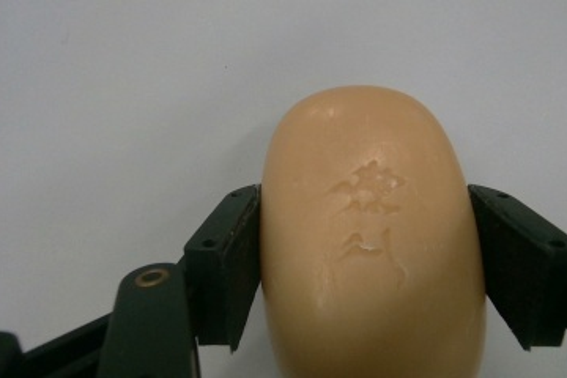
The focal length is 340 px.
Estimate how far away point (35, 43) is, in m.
0.161
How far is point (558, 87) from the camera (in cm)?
15.1
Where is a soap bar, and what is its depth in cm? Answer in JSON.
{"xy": [374, 284], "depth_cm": 7.3}
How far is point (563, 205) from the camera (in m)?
0.132
